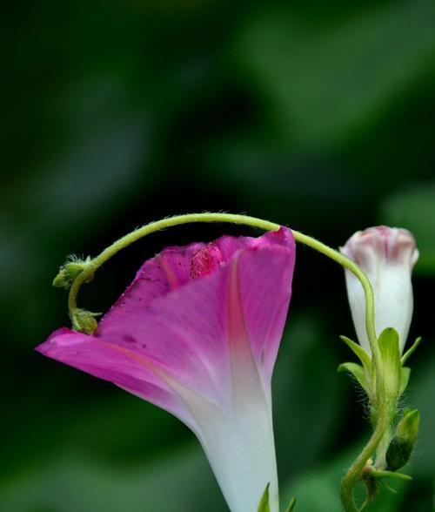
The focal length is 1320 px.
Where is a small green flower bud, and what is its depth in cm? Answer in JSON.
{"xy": [403, 441], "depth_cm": 27.9}
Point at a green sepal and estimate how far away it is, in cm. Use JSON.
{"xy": [391, 362], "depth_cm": 28.5}
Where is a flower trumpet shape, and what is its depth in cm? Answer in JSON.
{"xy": [384, 279], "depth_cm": 30.9}
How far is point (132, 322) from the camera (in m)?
0.27
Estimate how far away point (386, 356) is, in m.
0.28
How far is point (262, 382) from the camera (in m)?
0.29
